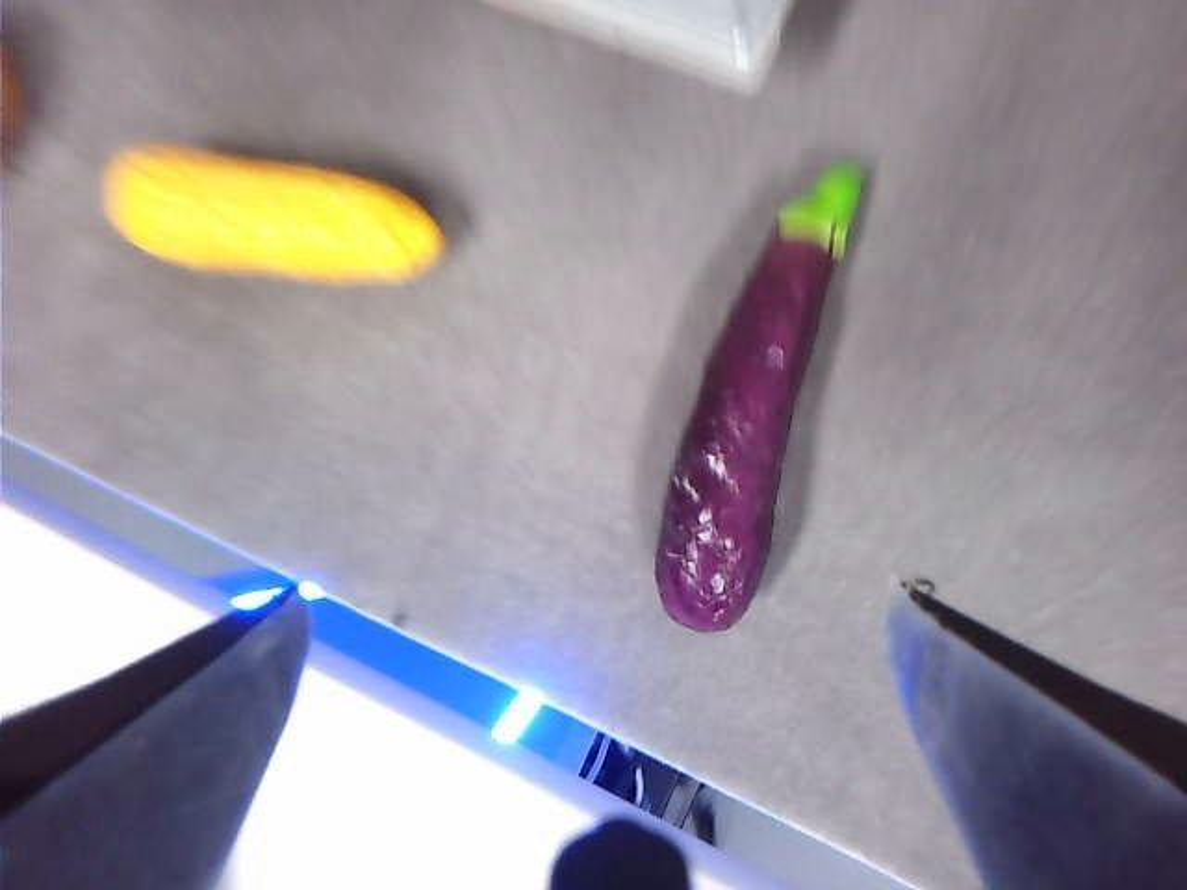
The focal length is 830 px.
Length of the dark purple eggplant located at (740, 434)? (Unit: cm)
Estimated 16.3 centimeters.

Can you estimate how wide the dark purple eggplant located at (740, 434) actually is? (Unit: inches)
Best guess: 1.3 inches.

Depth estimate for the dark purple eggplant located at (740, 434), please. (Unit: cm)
It's 28.9 centimeters away.

